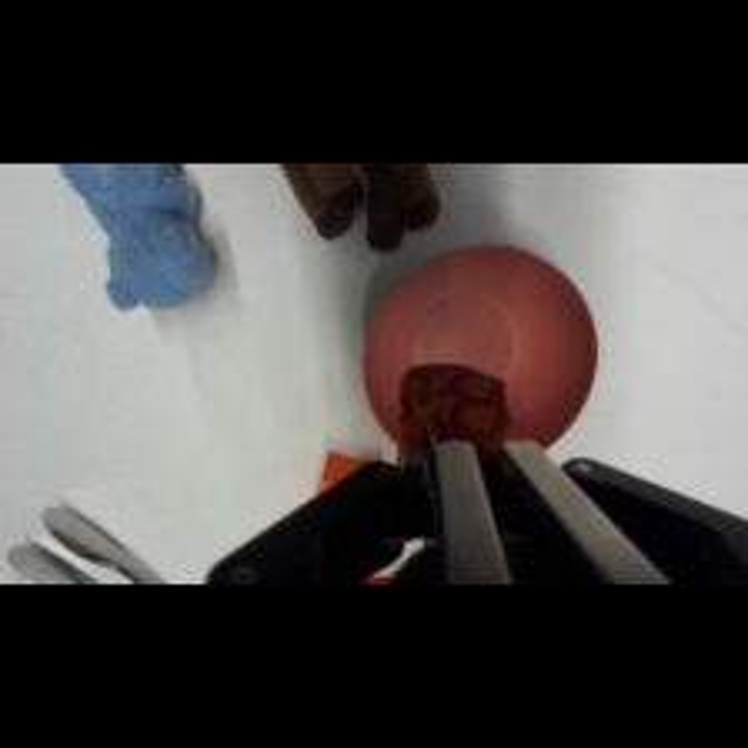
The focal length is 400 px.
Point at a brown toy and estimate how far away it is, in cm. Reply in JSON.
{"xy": [399, 195], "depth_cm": 29.7}
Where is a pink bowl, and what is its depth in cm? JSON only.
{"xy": [509, 315], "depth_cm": 34.5}
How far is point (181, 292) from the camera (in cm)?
28.7
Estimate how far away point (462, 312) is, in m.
0.347
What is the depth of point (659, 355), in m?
0.364
